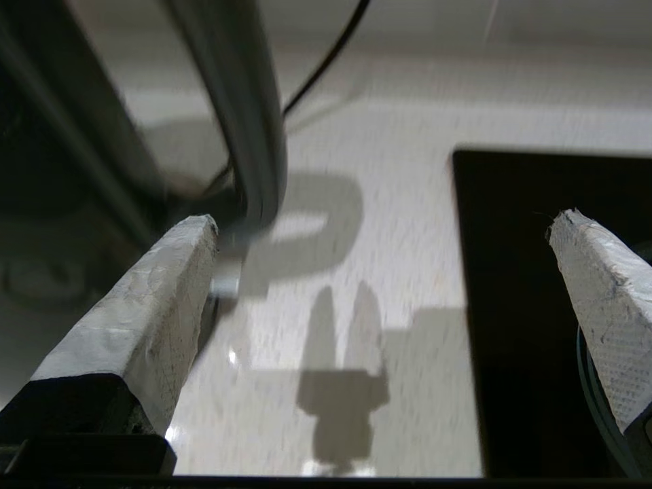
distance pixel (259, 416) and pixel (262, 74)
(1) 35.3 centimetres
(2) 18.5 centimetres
2
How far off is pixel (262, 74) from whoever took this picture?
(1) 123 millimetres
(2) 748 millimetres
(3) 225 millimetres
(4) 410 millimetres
1
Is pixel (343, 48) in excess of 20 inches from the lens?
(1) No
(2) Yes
1
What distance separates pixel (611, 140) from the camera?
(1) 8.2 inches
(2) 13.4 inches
2
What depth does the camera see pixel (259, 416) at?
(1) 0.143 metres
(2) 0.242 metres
2
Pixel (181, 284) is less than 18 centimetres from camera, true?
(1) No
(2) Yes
2
